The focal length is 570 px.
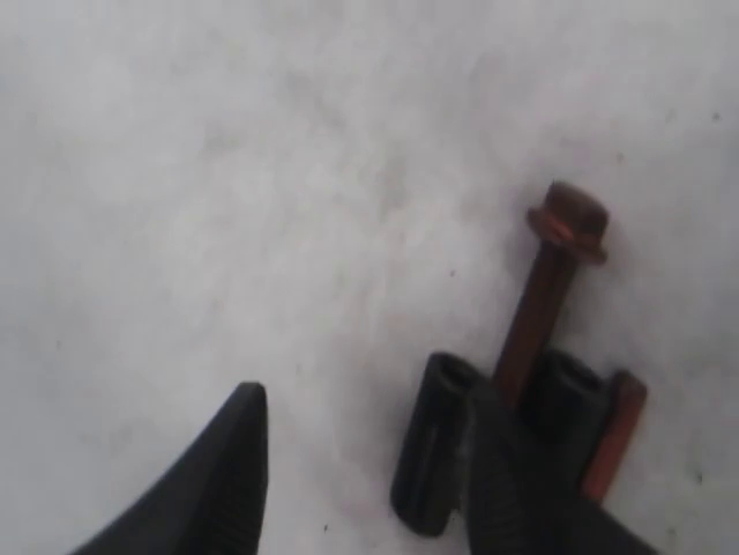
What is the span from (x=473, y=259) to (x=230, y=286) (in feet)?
0.23

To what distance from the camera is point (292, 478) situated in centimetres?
17.4

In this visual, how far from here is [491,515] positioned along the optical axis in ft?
0.33

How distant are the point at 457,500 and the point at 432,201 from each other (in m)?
0.08

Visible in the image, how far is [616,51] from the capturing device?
128 millimetres

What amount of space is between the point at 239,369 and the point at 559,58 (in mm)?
119

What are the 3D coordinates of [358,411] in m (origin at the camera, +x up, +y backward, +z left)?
(-0.045, -0.165, 0.003)

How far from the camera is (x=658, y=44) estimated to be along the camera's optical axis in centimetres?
12.6

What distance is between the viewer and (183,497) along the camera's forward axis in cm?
8.4

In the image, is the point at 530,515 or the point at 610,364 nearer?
the point at 530,515

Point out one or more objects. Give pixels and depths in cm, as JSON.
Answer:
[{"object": "sleeves", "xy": [430, 452], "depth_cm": 14.6}]

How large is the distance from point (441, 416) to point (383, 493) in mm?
44

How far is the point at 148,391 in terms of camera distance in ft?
0.58

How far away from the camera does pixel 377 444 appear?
16.7 cm

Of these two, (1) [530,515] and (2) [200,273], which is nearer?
(1) [530,515]

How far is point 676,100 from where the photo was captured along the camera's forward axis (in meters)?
0.13

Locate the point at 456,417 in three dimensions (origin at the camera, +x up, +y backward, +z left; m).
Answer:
(-0.040, -0.141, -0.021)

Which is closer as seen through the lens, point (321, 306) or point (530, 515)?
point (530, 515)
